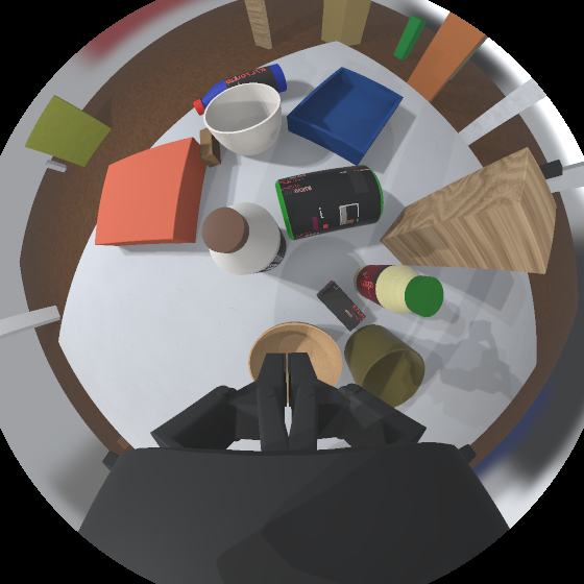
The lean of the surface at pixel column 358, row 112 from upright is 90 deg.
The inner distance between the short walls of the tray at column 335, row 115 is 0.16 m.
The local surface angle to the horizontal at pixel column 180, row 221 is 89 deg.
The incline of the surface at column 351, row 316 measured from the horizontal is 0 deg.
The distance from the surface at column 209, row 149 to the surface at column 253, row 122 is 0.09 m.
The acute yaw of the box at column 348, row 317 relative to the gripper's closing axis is 46 deg.
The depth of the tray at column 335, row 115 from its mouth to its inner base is 0.03 m.
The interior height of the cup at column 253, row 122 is 0.07 m.
